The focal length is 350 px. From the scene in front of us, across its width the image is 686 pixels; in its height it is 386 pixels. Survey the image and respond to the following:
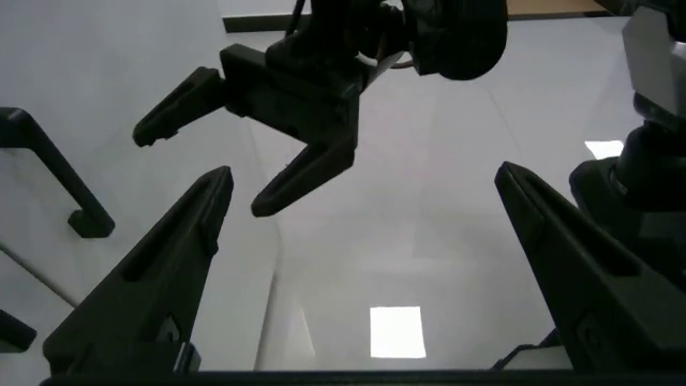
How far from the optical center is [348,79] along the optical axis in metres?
0.214

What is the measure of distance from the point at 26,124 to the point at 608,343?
25.3cm

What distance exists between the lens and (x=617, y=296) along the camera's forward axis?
0.071 metres

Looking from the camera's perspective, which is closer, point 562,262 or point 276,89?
point 562,262

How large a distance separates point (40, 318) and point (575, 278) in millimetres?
289

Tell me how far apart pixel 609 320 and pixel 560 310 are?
20mm

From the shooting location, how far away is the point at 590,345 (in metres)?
0.080

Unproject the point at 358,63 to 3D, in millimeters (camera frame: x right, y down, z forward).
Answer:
(12, -87, 228)

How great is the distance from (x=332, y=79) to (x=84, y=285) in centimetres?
23.5

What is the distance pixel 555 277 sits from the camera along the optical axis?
0.304 feet

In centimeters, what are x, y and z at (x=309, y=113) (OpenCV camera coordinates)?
(-1.9, -5.3, 22.0)

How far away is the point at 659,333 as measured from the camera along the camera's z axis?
0.216 ft

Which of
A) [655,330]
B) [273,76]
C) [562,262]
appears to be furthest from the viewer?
[273,76]

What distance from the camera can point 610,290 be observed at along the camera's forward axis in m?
0.073

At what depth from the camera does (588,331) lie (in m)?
0.081

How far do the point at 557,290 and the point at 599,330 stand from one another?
1.7 cm

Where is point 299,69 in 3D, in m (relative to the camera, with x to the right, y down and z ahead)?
(-0.024, -0.077, 0.211)

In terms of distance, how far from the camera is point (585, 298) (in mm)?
80

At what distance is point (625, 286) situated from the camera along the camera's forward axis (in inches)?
2.91

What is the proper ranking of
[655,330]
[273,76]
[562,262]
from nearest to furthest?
[655,330] < [562,262] < [273,76]

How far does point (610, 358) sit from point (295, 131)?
0.649 feet

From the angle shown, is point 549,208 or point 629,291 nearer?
point 629,291
